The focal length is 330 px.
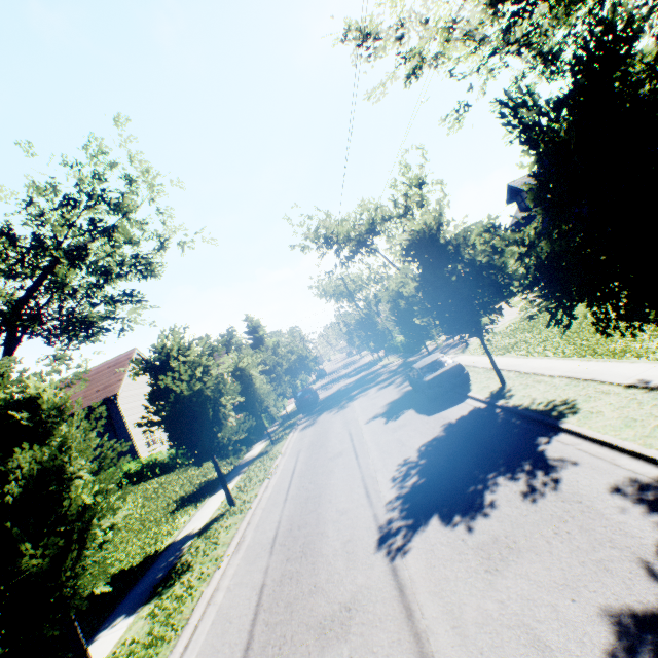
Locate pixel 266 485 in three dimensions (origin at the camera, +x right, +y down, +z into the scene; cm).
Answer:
(-252, 636, 1334)

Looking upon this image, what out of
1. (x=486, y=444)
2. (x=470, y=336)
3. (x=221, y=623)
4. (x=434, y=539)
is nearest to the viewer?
(x=434, y=539)

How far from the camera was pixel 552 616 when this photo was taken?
3.79m

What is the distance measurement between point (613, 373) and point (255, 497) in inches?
473

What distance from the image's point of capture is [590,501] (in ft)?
16.9

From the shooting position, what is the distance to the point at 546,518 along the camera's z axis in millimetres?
5215

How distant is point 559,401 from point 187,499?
54.6ft

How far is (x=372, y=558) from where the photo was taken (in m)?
6.14

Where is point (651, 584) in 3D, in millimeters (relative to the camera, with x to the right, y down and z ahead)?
(3580, 2838, 3654)

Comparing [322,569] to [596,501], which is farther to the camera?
[322,569]

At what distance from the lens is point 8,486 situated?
4414mm

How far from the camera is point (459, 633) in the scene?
4.07 metres

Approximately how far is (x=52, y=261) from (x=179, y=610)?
49.7 feet

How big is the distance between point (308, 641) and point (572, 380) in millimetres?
9303

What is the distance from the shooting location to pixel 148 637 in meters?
6.63

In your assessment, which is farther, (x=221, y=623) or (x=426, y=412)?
(x=426, y=412)

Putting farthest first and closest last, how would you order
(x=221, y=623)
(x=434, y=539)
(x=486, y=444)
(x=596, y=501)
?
(x=486, y=444) → (x=221, y=623) → (x=434, y=539) → (x=596, y=501)

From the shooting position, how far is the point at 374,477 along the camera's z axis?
9523 millimetres

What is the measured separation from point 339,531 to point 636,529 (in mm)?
5392

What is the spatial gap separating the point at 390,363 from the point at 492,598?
101ft

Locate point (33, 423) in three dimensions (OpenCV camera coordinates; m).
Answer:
(-5.29, 1.68, 5.89)

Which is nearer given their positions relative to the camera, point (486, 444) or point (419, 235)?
point (486, 444)

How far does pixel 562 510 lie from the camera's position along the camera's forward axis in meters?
5.23
